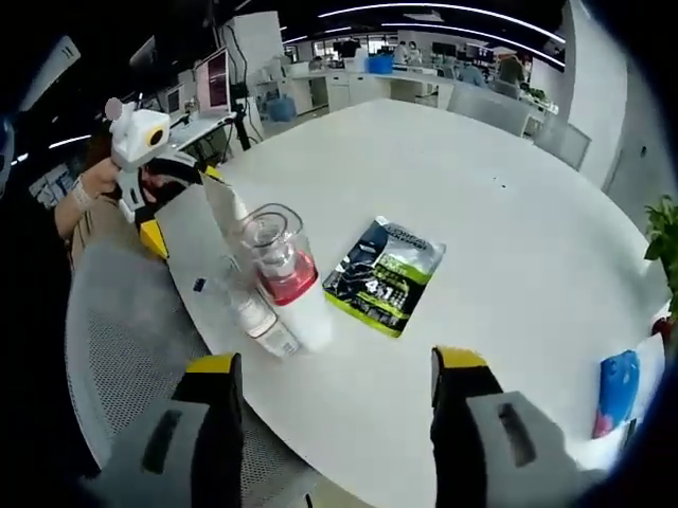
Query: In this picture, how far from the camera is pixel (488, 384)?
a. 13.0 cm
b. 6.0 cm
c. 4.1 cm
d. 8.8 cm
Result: b
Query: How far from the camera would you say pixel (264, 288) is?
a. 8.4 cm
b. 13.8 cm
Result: b
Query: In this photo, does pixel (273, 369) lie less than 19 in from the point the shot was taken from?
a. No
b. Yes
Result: b
